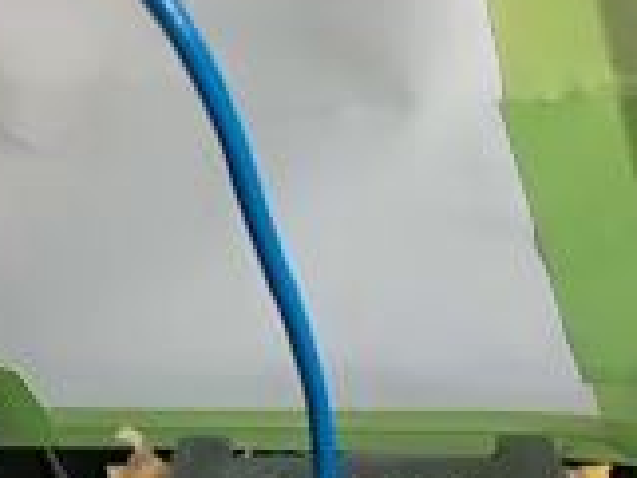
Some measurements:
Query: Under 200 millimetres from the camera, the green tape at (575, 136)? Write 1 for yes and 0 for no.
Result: 0
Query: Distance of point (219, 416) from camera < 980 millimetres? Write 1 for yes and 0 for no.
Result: 1
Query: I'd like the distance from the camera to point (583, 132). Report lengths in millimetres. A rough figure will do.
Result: 315 millimetres
